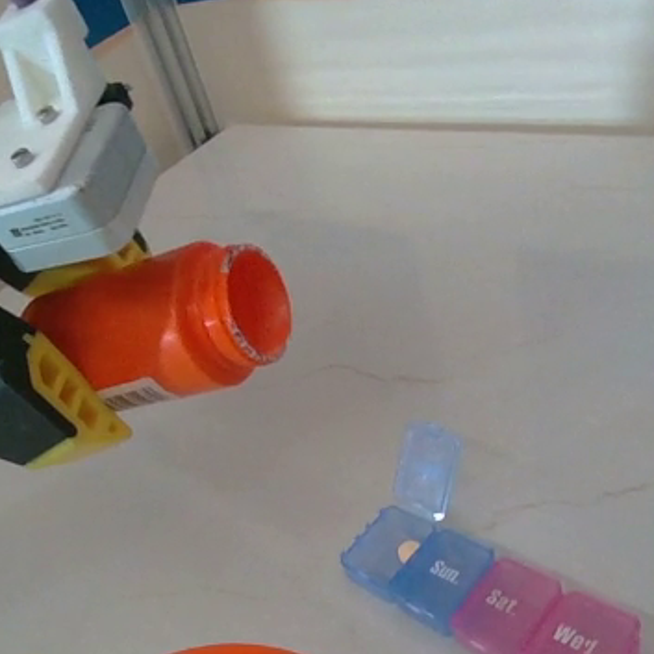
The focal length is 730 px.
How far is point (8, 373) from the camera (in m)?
0.236
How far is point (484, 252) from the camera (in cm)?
48.4
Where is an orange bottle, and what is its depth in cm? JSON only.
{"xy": [182, 323], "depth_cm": 23.6}
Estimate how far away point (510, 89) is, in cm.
58.4
